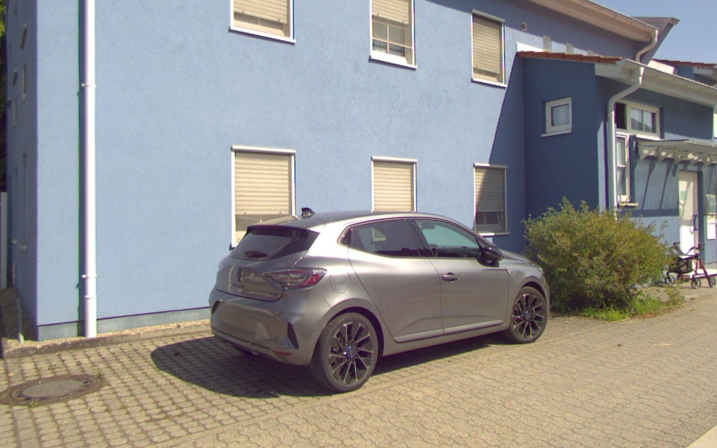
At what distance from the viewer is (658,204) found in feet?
34.5

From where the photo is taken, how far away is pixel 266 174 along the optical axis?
7.11 meters

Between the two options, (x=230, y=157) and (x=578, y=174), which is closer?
(x=230, y=157)

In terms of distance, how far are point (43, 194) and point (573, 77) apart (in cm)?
888

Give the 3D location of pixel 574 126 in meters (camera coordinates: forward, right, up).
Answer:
(9.73, 3.97, 1.72)

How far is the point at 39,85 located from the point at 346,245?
384cm

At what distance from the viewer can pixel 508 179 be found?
10199 mm

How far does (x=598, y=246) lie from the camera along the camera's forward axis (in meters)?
7.54

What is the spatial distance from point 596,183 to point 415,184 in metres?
3.31

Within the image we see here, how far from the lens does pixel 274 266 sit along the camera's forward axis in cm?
416

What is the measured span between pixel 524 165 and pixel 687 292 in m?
3.47

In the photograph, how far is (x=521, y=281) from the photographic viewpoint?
5.73 m

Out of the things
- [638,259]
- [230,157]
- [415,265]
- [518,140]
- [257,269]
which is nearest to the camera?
[257,269]

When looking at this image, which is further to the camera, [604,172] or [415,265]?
[604,172]

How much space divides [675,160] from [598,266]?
5.12 m

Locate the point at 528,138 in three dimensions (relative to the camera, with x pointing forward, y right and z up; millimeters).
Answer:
(10466, 3348, 1626)

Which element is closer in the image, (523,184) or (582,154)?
(582,154)

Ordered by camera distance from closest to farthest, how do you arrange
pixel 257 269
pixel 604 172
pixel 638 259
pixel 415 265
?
pixel 257 269 < pixel 415 265 < pixel 638 259 < pixel 604 172

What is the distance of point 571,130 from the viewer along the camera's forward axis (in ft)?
32.0

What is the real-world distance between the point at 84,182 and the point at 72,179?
124 millimetres

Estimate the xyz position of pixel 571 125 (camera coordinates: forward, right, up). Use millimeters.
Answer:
(9857, 3957, 1765)

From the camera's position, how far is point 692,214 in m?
11.9

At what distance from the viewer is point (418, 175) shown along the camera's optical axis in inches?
345
